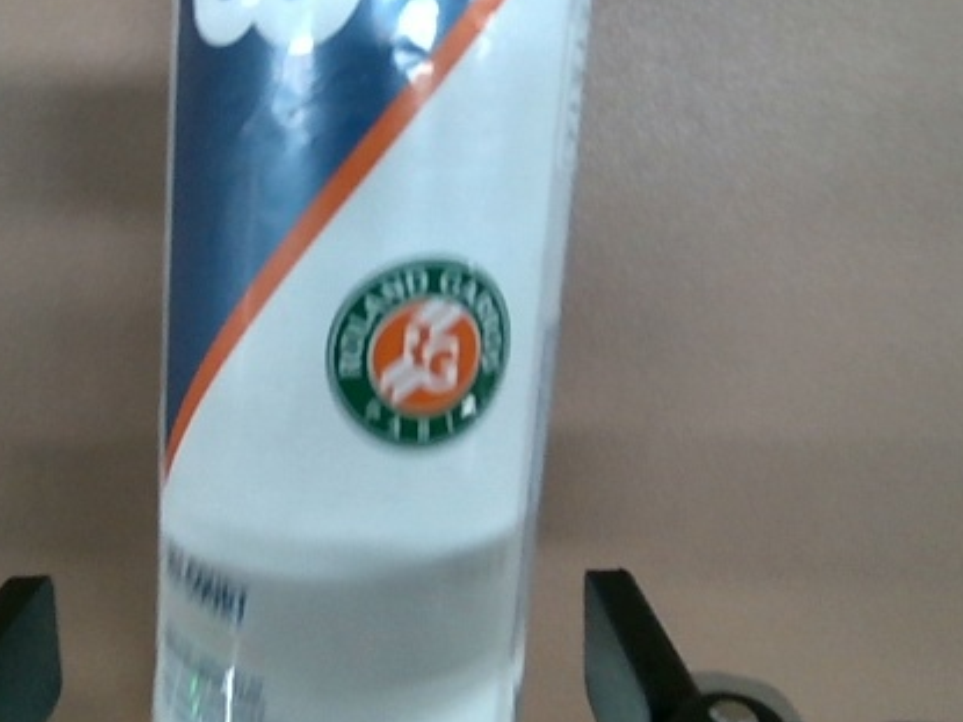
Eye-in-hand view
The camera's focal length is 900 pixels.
Quick sanity check: is the can at pixel (x=377, y=286) closer than 30 mm to the end effector tips?
Answer:
no
